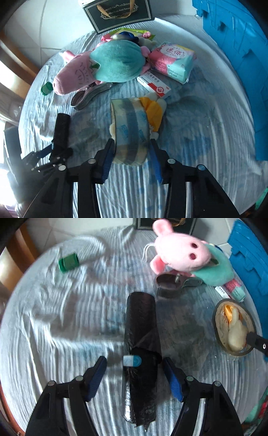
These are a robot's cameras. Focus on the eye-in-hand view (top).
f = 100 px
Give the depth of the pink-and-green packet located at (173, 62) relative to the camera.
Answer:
15.7 centimetres
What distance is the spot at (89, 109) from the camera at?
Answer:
22.7 centimetres
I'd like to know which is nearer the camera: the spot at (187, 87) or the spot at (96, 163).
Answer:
the spot at (96, 163)
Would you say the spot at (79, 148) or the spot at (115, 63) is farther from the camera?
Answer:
the spot at (79, 148)
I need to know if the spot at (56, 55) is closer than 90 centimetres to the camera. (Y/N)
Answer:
Y
